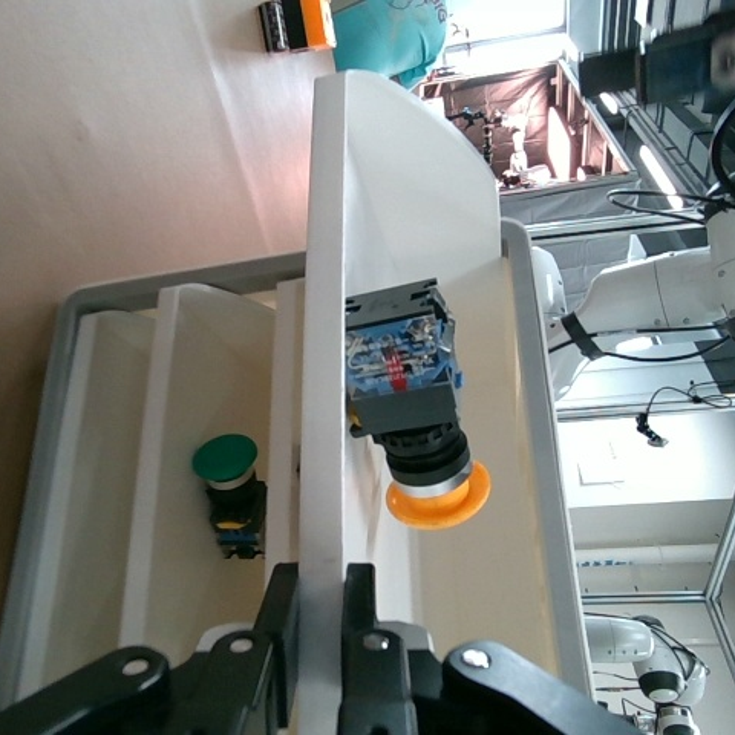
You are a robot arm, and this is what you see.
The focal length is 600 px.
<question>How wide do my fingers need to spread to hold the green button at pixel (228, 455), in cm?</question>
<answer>3.7 cm.</answer>
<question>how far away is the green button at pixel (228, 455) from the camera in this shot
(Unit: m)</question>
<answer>0.346 m.</answer>
